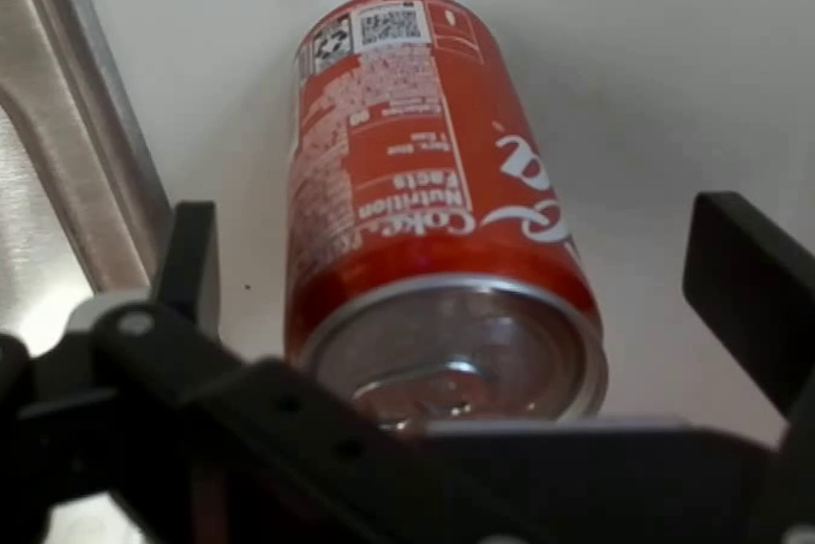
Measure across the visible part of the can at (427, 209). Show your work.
True size ≈ 5.0 cm
Endpoints: (286, 221), (558, 198)
Apparent size = sqrt((558 - 286)^2 + (221 - 198)^2) = 273 px
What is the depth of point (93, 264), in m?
0.267
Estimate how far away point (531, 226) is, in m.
0.145
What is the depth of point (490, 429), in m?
0.098
